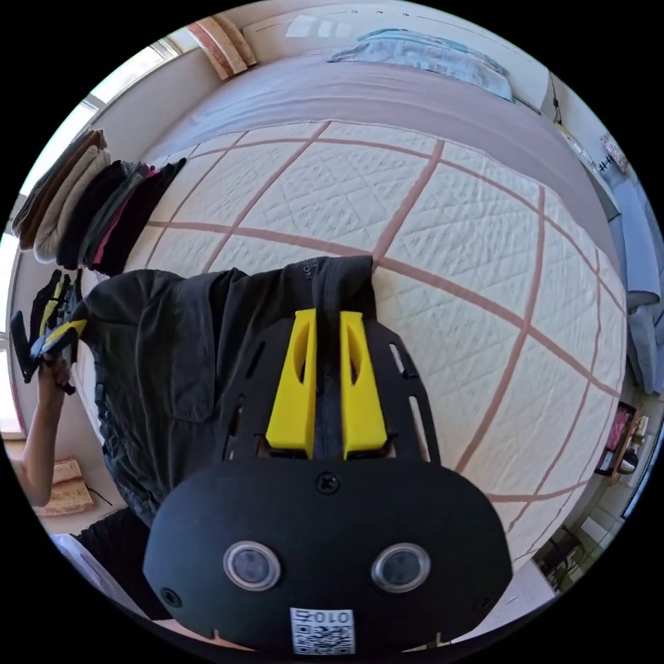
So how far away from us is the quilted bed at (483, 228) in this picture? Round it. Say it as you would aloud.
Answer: Seven inches.
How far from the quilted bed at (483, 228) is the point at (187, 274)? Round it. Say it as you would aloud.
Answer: Sixteen inches.
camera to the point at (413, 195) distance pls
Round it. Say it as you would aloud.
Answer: Seven inches.
